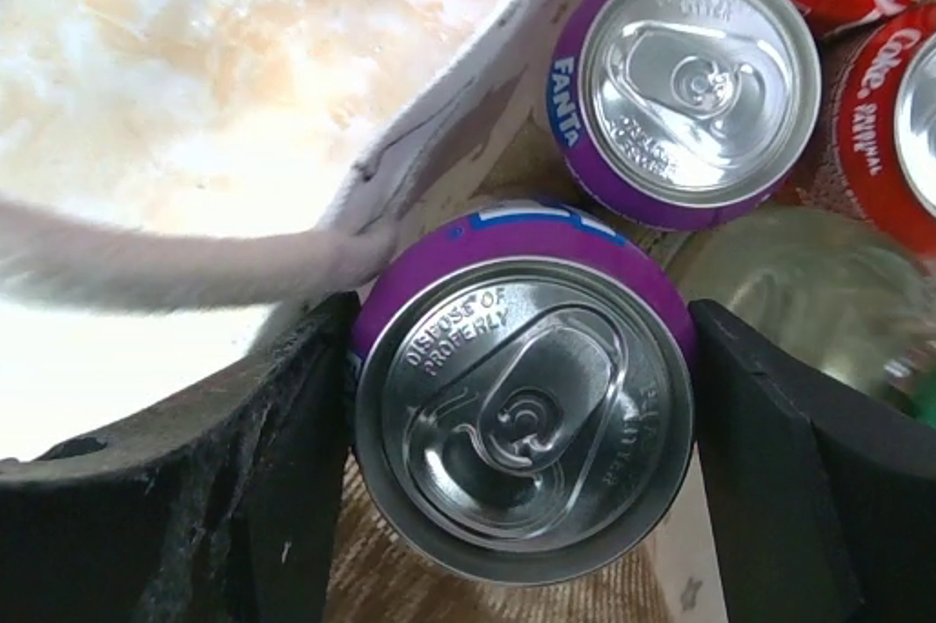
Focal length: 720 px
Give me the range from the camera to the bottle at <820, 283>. About 14.5 cm.
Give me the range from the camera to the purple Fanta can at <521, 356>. About 11.1 cm.
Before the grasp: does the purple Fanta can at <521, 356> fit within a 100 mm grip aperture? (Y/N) Y.
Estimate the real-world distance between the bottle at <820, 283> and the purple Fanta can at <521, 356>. About 6.9 cm.
